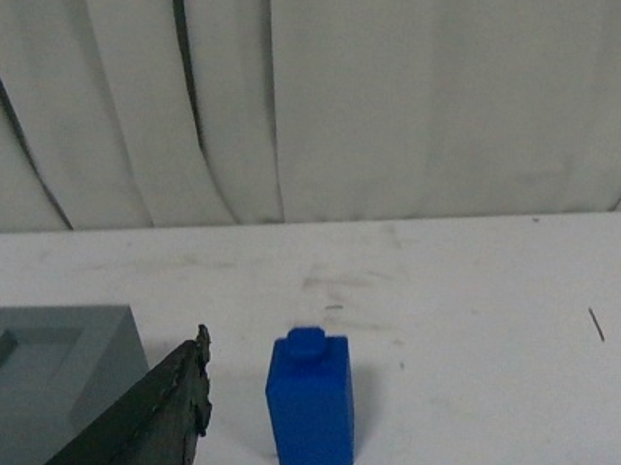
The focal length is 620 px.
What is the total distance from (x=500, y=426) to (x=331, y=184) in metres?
0.28

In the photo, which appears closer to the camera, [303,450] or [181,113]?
[303,450]

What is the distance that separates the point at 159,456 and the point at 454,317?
42.6cm

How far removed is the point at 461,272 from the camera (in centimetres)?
53.6

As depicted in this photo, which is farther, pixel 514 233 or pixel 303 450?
pixel 514 233

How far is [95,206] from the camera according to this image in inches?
24.29

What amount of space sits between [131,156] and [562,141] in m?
0.39

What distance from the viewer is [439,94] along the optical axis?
51.8 centimetres

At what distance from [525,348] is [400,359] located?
0.308 feet

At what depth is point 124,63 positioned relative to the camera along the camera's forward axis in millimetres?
508

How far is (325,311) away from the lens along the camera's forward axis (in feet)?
1.68

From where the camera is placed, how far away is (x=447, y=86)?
1.681ft

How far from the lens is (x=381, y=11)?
0.48 m

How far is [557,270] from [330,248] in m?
0.21

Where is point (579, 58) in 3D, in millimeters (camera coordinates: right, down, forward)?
(223, -145, 488)

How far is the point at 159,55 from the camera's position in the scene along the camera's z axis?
1.650ft

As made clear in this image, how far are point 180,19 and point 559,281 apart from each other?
379 mm

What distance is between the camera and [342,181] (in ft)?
1.91

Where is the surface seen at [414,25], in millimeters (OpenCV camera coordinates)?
(83, -165, 483)

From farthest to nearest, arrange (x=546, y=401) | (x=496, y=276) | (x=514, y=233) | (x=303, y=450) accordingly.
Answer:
(x=514, y=233) > (x=496, y=276) > (x=546, y=401) > (x=303, y=450)

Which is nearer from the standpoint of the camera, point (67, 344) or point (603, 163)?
point (67, 344)

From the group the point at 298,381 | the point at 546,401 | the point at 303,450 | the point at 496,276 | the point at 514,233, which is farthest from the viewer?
the point at 514,233

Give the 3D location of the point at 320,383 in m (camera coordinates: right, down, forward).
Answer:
(0.006, 0.082, 0.346)
